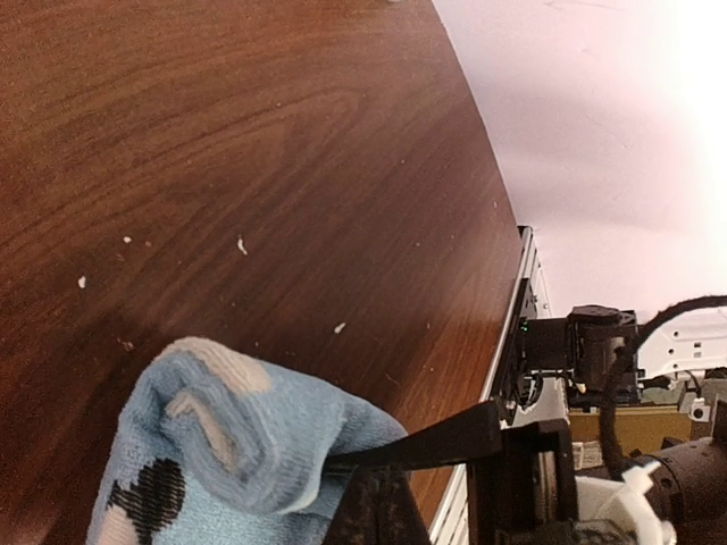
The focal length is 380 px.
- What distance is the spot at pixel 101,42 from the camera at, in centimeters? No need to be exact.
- 10 cm
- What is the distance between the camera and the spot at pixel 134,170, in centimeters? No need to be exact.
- 11 cm
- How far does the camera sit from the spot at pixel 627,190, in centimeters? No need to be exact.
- 46 cm
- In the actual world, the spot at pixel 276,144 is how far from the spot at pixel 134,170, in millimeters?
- 73 mm
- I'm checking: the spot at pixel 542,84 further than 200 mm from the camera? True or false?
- True
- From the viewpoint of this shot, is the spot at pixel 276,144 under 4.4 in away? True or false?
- False
